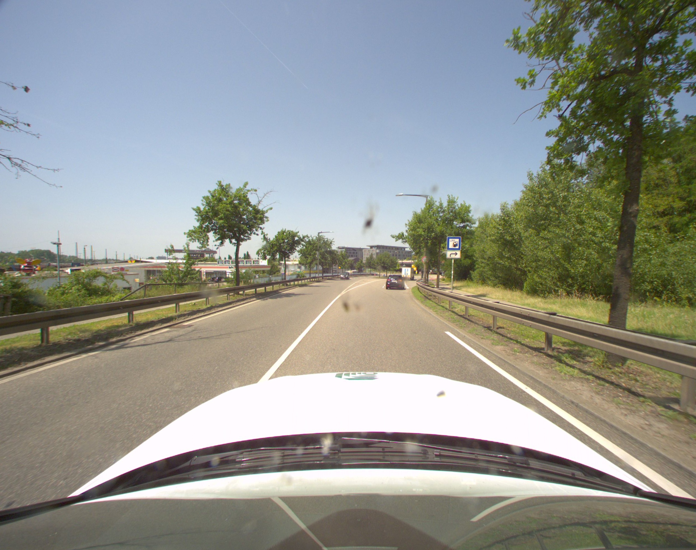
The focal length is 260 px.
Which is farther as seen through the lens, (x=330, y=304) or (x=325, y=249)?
(x=325, y=249)

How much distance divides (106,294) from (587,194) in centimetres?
2250

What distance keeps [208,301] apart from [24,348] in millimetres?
8213

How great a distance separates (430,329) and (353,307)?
205 inches

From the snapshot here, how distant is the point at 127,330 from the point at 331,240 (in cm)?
4709

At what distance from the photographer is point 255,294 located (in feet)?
53.8

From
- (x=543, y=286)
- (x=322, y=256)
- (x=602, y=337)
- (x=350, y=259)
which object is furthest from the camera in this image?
(x=350, y=259)

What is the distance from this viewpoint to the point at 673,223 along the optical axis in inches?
813

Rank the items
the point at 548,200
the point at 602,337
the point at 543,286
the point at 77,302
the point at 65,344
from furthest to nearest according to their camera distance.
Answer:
the point at 543,286 > the point at 548,200 > the point at 77,302 > the point at 65,344 > the point at 602,337

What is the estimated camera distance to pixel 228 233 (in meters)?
15.7

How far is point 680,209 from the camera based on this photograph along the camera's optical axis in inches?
814

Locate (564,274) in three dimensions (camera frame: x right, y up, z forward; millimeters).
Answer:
(10104, -31, 12409)

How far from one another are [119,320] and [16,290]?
3.08 metres

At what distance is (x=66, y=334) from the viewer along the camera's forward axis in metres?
6.14

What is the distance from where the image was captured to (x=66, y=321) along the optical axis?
523 cm

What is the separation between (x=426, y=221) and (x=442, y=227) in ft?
3.40

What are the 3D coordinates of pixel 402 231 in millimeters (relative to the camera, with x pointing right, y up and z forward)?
(5363, 4452, 28141)

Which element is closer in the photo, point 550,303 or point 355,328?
point 355,328

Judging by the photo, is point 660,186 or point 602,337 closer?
point 602,337

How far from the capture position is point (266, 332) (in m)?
6.84

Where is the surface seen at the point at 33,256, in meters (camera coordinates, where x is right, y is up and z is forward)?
(-35.76, 1.87, 29.13)

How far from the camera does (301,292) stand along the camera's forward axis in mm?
20822

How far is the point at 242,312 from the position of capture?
10.2 meters
